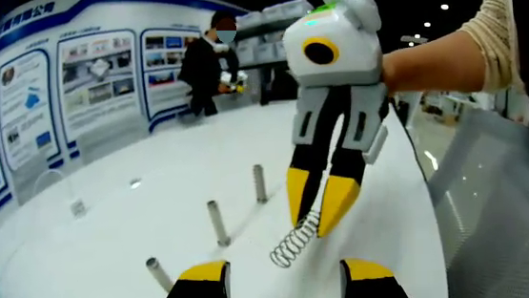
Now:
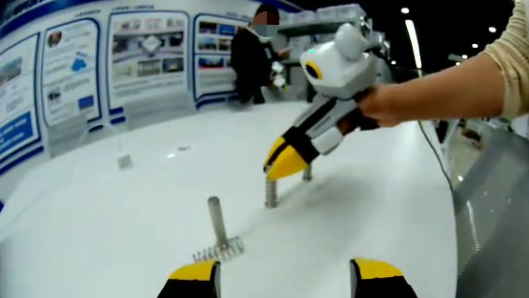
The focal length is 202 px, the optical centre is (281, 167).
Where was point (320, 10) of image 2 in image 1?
[266, 10]
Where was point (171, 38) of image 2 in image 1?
[118, 59]
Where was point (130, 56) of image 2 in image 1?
[80, 84]
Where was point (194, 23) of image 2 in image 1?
[141, 40]
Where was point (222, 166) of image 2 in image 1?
[173, 198]
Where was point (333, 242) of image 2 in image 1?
[300, 278]
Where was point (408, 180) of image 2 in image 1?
[377, 179]
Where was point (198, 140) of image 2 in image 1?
[149, 169]
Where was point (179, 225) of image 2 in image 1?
[135, 280]
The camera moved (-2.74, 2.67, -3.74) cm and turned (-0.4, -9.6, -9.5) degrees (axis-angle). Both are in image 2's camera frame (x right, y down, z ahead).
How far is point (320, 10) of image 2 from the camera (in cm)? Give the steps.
In image 1: (266, 10)
Lens distortion: too large to triangulate
Depth by eye ≈ 206.9 cm
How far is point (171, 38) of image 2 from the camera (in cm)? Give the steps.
In image 1: (118, 59)
Lens distortion: too large to triangulate
Depth by eye ≈ 162.7 cm
